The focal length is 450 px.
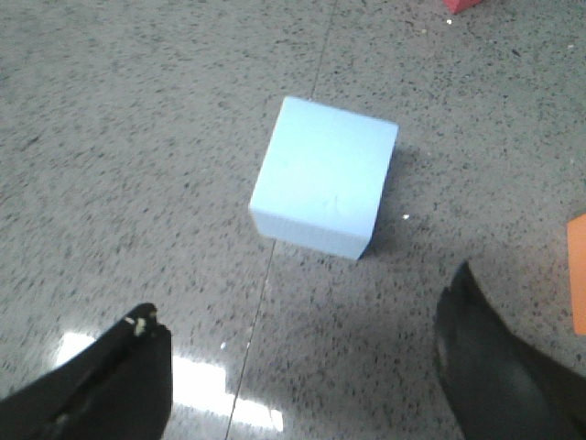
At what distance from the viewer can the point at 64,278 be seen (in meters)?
0.264

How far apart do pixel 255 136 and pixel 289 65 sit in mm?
55

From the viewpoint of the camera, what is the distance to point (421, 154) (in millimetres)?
279

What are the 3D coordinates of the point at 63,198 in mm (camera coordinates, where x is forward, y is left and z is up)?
(277, 138, 7)

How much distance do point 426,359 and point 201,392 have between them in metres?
0.123

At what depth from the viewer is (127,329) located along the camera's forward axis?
0.090 m

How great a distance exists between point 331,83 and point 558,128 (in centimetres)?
14.3

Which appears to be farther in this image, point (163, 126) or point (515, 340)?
point (163, 126)

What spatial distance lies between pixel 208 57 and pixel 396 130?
147 millimetres

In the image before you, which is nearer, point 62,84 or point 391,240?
point 391,240

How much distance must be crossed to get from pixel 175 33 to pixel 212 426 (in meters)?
0.246

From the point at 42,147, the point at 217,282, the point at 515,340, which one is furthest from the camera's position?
the point at 42,147

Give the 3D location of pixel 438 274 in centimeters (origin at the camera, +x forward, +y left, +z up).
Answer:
(25.8, -8.4, -3.7)

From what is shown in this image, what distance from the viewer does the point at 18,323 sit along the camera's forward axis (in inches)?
10.15

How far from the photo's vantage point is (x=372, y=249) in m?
0.263

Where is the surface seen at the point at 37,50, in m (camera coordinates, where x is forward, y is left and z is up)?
(0.306, 0.170, 0.107)

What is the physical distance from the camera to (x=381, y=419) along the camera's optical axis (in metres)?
0.239

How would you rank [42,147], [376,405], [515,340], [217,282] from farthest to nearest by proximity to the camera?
[42,147] → [217,282] → [376,405] → [515,340]

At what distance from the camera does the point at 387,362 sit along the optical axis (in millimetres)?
246

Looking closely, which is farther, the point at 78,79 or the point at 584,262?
the point at 78,79

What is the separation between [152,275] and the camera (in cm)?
26.3

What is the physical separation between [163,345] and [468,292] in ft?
0.224

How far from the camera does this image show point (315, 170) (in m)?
0.216
